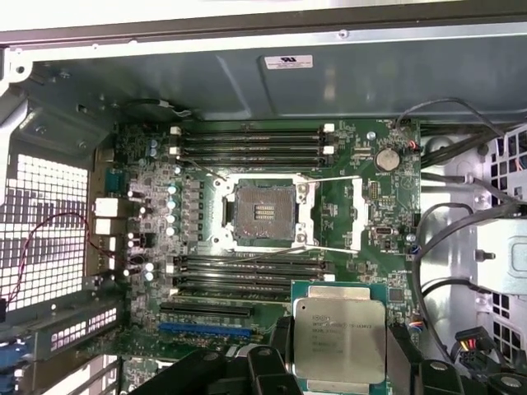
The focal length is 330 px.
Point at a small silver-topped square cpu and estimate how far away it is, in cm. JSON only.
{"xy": [339, 332], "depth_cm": 14.3}
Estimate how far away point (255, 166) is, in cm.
30.7
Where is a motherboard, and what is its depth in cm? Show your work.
Pixel: (231, 211)
Opposite edges: (116, 254), (415, 250)
Span in the image = √((415 - 116)² + (254 - 250)²) = 299 px
Real span ≈ 27.4 cm
Distance from the camera = focal length · real span / span in the image = 330 · 27.4 / 299 = 30.2 cm
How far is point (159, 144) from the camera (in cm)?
32.1
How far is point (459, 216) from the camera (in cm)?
28.9
